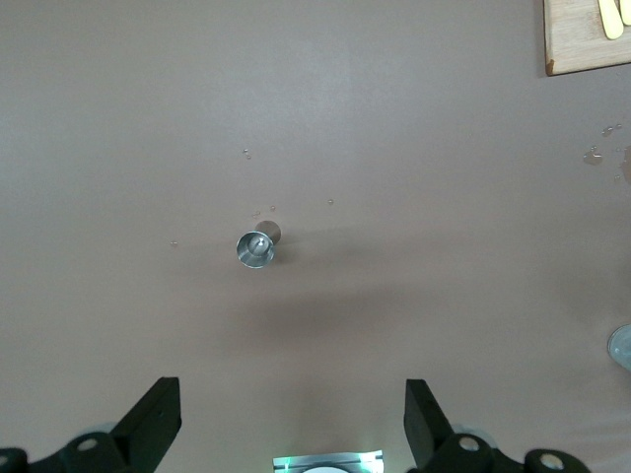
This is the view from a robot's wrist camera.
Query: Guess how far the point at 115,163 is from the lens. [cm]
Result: I'd say 57.6 cm.
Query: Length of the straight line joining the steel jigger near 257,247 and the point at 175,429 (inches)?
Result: Best guess: 14.0 in.
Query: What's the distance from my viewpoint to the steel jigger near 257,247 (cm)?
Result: 49.7 cm from the camera.
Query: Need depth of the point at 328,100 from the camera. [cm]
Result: I'd estimate 55.7 cm.
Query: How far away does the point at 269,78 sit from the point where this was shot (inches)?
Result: Somewhere near 21.7 in.
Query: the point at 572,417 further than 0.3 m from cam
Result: yes
